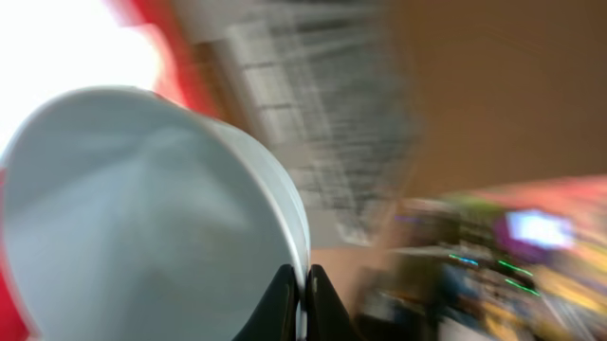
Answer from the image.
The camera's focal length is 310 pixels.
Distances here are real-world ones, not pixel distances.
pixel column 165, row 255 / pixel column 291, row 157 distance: 27.0cm.
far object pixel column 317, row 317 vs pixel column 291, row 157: Pixel column 291, row 157.
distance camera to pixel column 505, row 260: 209.9cm.
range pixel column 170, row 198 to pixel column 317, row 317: 10.6cm.
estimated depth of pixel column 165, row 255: 14.5cm.
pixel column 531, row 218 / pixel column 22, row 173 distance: 247.9cm.
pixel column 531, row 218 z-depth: 199.0cm.
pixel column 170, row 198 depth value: 14.4cm.
